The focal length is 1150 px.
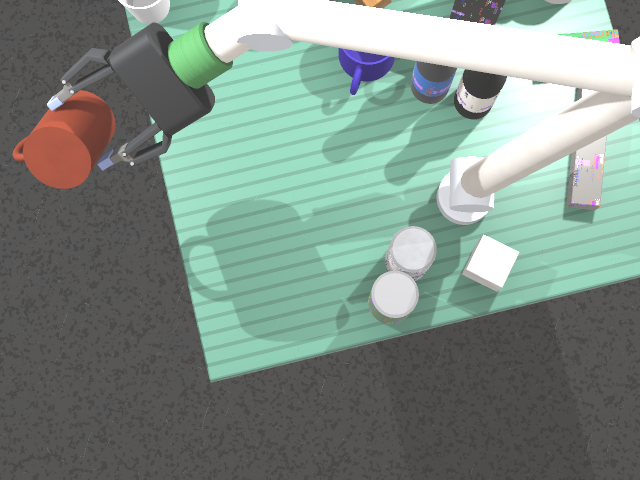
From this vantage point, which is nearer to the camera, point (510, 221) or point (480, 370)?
point (510, 221)

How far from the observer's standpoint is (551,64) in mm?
1130

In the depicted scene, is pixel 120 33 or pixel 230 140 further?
pixel 120 33

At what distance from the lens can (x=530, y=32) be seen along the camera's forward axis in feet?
3.781

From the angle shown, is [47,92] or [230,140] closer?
[230,140]

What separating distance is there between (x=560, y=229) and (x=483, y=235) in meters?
0.138

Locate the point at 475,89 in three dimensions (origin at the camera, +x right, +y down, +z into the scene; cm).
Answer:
(21.8, -21.1, 162.0)

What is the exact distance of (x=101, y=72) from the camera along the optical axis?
1.354 m

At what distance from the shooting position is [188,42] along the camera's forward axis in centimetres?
131.1

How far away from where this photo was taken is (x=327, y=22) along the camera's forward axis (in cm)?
123.9

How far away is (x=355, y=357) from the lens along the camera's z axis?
2.371 metres

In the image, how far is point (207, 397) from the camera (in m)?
2.360

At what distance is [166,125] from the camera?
1.365 metres

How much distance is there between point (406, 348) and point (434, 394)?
0.109 m

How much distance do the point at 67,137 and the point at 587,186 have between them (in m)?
0.777

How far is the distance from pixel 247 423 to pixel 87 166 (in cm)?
108.3

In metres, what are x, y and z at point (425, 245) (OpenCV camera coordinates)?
(0.147, 0.008, 1.607)

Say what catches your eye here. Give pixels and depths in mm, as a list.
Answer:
- can (393,297): 1597 mm
- cube (490,263): 1668 mm
